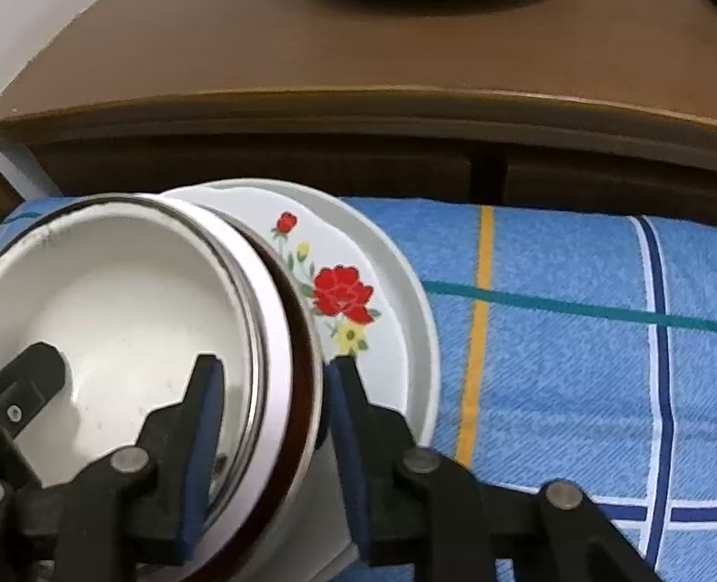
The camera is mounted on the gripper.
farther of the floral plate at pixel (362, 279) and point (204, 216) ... the floral plate at pixel (362, 279)
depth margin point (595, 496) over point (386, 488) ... 6.7 cm
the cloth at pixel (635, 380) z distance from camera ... 16.4 cm
